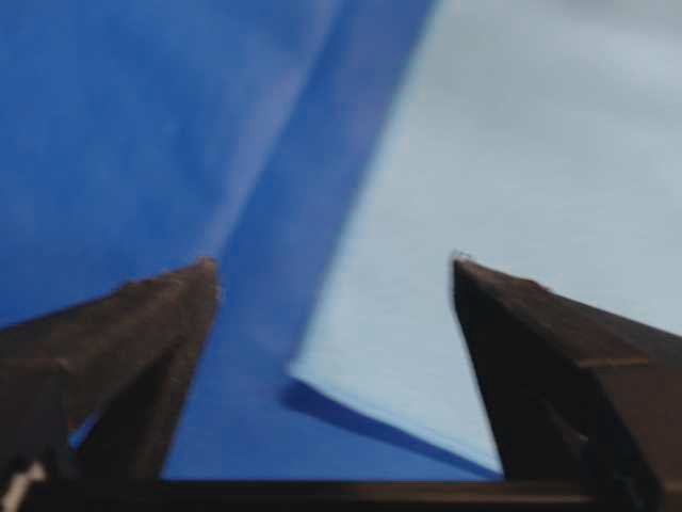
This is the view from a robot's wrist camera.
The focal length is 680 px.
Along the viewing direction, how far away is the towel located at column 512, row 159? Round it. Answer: Depth: 28 centimetres.
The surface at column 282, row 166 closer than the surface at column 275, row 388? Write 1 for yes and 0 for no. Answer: 0
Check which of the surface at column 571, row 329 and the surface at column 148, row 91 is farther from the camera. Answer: The more distant is the surface at column 148, row 91.
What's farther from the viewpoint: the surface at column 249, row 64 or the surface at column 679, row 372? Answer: The surface at column 249, row 64 is further.
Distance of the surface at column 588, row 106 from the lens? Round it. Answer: 29 centimetres from the camera.
